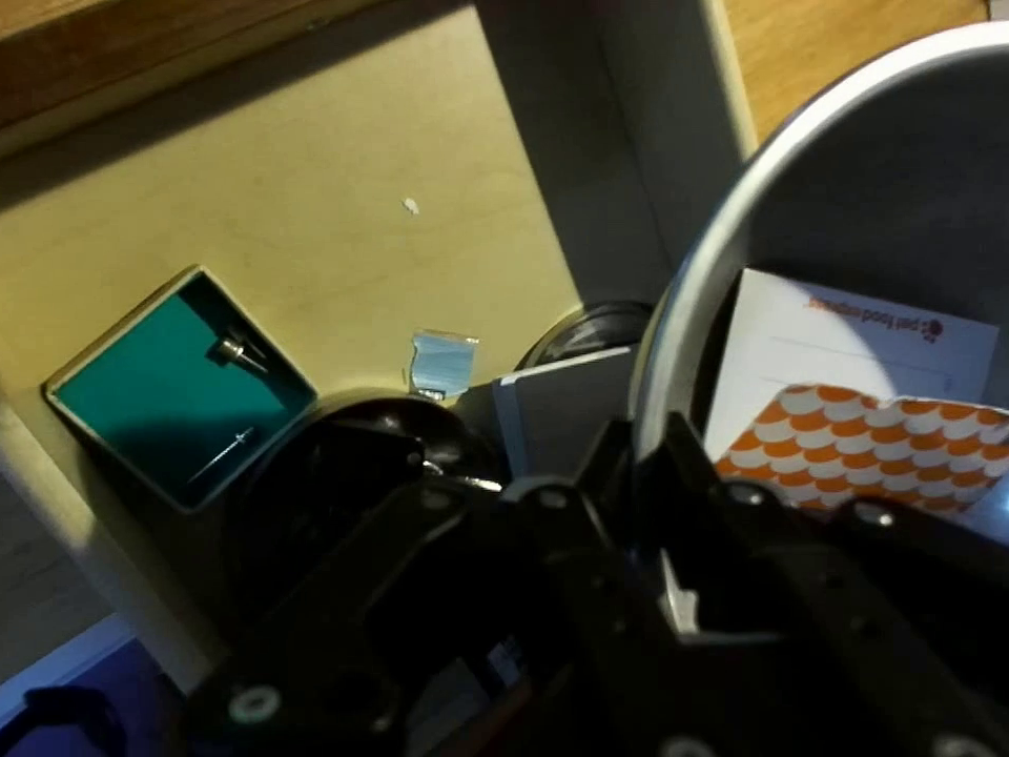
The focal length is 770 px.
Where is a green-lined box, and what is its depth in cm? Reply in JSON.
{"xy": [164, 389], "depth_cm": 29.1}
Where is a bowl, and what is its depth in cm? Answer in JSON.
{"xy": [965, 200], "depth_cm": 18.7}
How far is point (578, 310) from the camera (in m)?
0.39
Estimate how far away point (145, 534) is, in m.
0.30
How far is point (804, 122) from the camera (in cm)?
14.6
